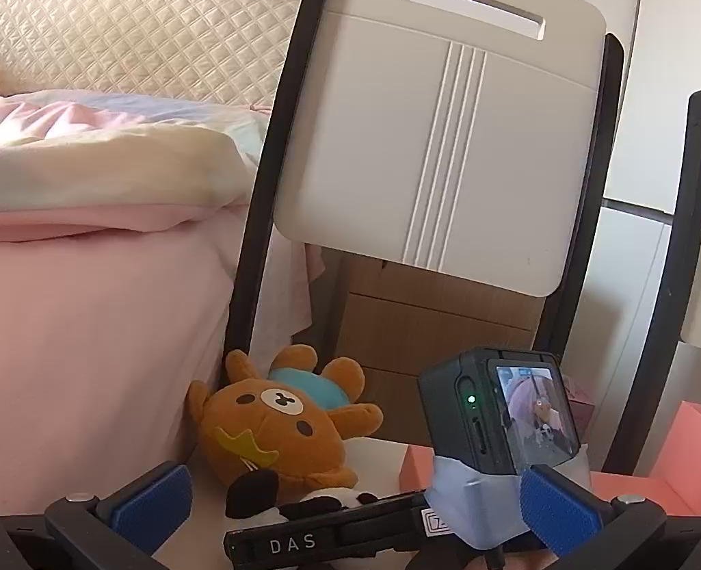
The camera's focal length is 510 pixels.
- Measure the straight-line distance from the surface at 377,22 to the surface at 248,182. Use cm.
- 22.7 cm.
- Measure the straight-line distance from the surface at 250,120 to the surface at 284,153. Use cm.
- 50.6 cm.
- Measure the straight-line distance from the surface at 692,72 to the surface at 464,53. Use cm.
- 94.2 cm.
- I need to know which of the surface at 692,72 and the surface at 464,53 is farther from the camera.
- The surface at 692,72.
